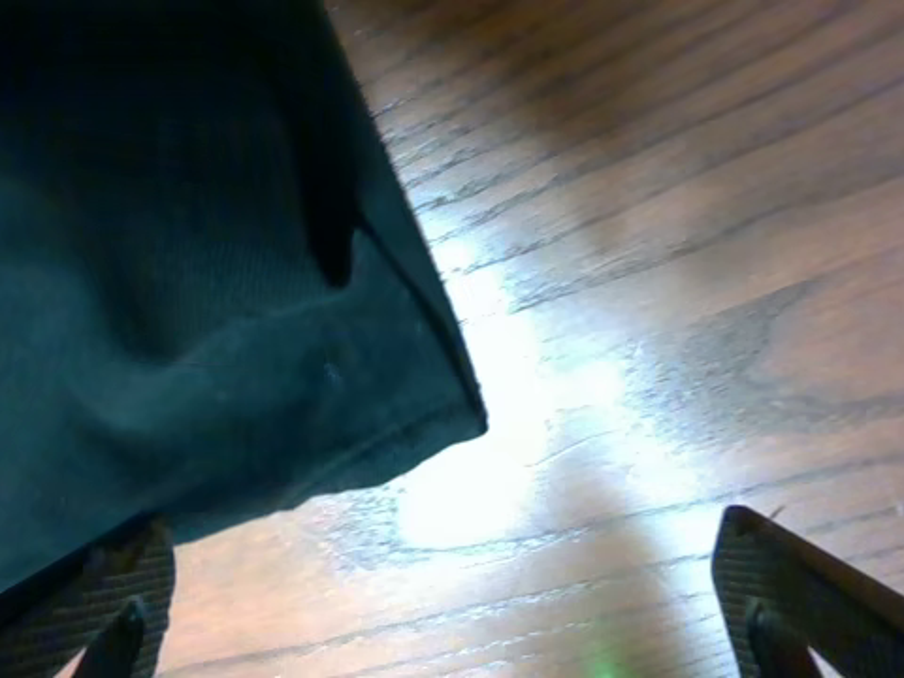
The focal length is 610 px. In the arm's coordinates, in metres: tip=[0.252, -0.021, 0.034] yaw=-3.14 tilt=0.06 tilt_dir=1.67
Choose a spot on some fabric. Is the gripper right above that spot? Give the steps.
Fabric: pixel (153, 338)
Going straight down, the gripper lands at: (438, 393)
Gap right in the image ≈ -0.061 m
Gap up in the image ≈ 0.014 m
Image right, in the arm's axes = (cos(yaw), sin(yaw)) = (cos(-3.14), sin(-3.14)) = (-1.000, -0.002)
Image up, in the arm's axes = (-sin(yaw), cos(yaw)) = (0.002, -1.000)
Move = gap right * image right + gap up * image up = -0.061 * (-1.000, -0.002) + 0.014 * (0.002, -1.000) = (0.061, -0.014) m
Goal = tip + move = (0.252, -0.021) + (0.061, -0.014) = (0.313, -0.035) m
Length of the move = sqrt(0.061^2 + (-0.014)^2) = 0.063 m
Lined up (within 0.02 m)? 0.063 >= 0.02, so no
